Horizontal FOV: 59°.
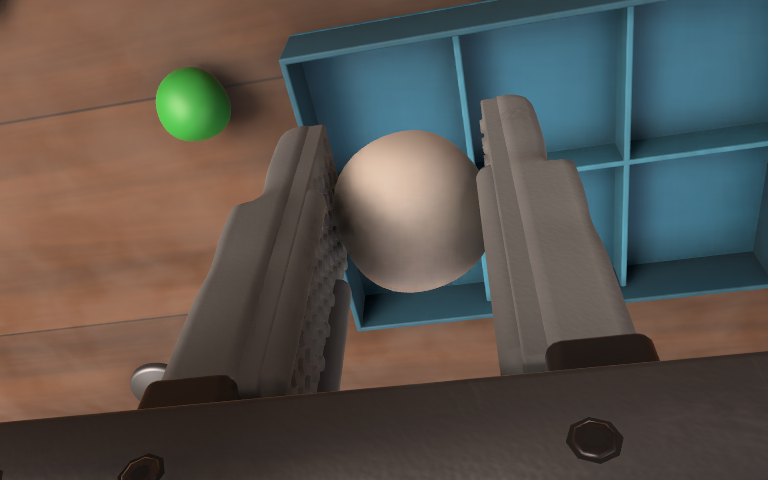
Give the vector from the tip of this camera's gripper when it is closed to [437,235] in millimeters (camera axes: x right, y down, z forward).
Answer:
(4, 16, -30)

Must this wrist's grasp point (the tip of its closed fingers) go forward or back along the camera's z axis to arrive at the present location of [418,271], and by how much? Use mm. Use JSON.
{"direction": "back", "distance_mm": 26}

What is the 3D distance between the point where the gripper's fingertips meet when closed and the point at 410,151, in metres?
0.026

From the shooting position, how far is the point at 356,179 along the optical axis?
0.424ft

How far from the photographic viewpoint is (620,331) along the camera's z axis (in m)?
0.082

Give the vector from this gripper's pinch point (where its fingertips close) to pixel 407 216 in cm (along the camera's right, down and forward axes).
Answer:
(-0.2, 1.2, -3.0)

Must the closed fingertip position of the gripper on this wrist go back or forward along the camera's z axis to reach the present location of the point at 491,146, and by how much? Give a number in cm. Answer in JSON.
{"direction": "back", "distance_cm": 2.8}

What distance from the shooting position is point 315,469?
63mm

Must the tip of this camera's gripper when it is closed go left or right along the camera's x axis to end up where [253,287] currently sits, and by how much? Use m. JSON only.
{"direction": "left", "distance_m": 0.026}

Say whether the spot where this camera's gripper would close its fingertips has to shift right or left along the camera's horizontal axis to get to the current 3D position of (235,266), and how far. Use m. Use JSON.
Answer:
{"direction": "left", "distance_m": 0.030}

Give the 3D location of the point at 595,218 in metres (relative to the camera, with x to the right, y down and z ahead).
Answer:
(0.112, -0.011, 0.356)

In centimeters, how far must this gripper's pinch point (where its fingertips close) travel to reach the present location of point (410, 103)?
17.6

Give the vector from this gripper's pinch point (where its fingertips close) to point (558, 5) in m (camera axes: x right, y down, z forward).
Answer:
(0.064, -0.078, 0.118)

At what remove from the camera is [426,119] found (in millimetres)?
326

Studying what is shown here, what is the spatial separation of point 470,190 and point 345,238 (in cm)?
2.7

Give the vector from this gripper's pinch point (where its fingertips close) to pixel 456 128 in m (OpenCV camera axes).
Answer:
(0.029, -0.038, 0.176)

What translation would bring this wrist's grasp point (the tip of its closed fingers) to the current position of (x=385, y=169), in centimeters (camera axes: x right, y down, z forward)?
(-0.6, 0.4, -2.7)

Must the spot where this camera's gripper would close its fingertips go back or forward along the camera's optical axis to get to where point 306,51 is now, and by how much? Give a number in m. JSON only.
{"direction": "forward", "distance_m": 0.131}

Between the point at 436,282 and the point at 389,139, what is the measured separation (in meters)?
0.030
